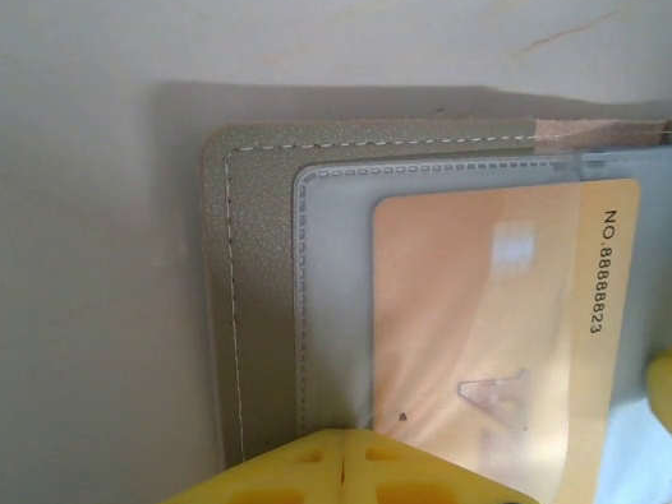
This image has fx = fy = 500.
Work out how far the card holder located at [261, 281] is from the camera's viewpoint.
3.0 inches
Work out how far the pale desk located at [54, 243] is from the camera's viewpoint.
2.6 inches
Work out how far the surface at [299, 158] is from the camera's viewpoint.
2.9 inches
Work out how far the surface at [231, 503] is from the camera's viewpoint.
2.6 inches
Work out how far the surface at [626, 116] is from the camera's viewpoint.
4.3 inches
